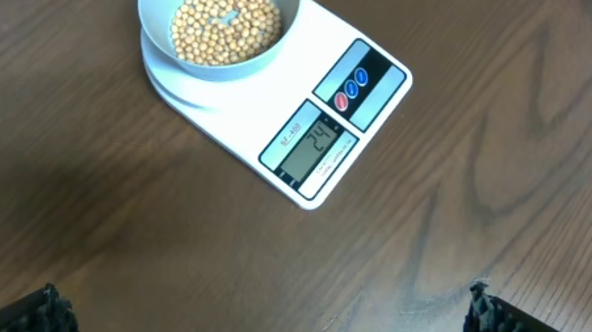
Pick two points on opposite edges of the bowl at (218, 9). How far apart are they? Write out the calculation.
Real span ≈ 11.7 cm
Edge pixels: (140, 16), (299, 2)
Span in the image = √((299 − 140)² + (16 − 2)²) = 160 px
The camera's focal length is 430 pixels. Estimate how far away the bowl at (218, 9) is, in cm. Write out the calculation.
Depth = focal length × real span / span in the image = 430 × 11.7 / 160 = 31.4 cm
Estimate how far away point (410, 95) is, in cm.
37.3
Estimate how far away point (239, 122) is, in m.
0.344
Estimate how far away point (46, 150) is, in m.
0.365
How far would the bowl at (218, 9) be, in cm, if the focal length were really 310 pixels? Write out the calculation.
Depth = focal length × real span / span in the image = 310 × 11.7 / 160 = 22.7 cm
